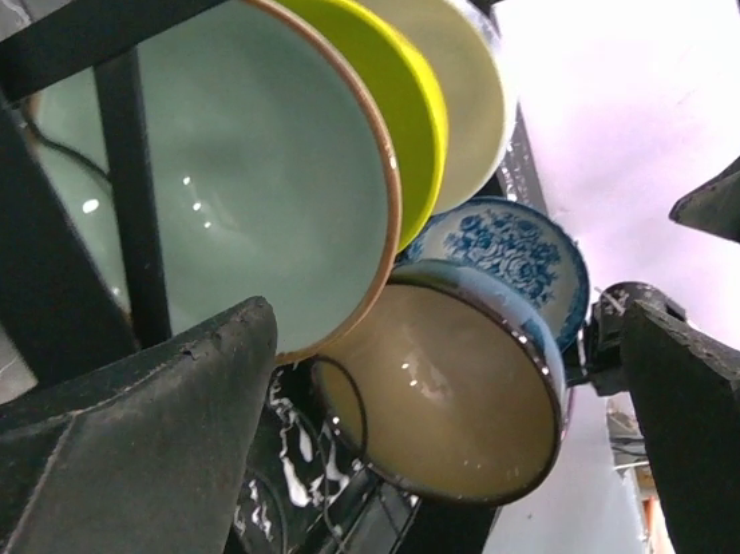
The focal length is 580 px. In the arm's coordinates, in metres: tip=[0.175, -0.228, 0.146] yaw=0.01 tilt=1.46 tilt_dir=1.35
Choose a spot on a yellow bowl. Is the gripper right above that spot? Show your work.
Yellow bowl: at (388, 62)
Where the gripper would land: (112, 361)
Gap right in the image ≈ 0.003 m
Gap up in the image ≈ 0.095 m
Image right, in the arm's axes = (cos(yaw), sin(yaw)) = (cos(0.01), sin(0.01)) = (1.000, 0.010)
Image up, in the arm's axes = (-sin(yaw), cos(yaw)) = (-0.010, 1.000)
Move = gap right × image right + gap up × image up = 0.003 × (1.000, 0.010) + 0.095 × (-0.010, 1.000) = (0.002, 0.095) m
Goal = tip + move = (0.175, -0.228) + (0.002, 0.095) = (0.177, -0.133) m
Length of the move = √(0.002² + 0.095²) = 0.095 m
Lined up (within 0.02 m)? 0.095 ≥ 0.02, so no
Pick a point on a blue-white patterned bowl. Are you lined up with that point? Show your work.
Blue-white patterned bowl: at (491, 236)
Where the gripper would land: (112, 361)
Gap right in the image ≈ 0.200 m
Gap up in the image ≈ 0.121 m
Image right, in the arm's axes = (cos(yaw), sin(yaw)) = (cos(0.01), sin(0.01)) = (1.000, 0.010)
Image up, in the arm's axes = (-sin(yaw), cos(yaw)) = (-0.010, 1.000)
Move = gap right × image right + gap up × image up = 0.200 × (1.000, 0.010) + 0.121 × (-0.010, 1.000) = (0.199, 0.123) m
Goal = tip + move = (0.175, -0.228) + (0.199, 0.123) = (0.374, -0.105) m
Length of the move = √(0.199² + 0.123²) = 0.234 m
Lined up (within 0.02 m)? 0.234 ≥ 0.02, so no
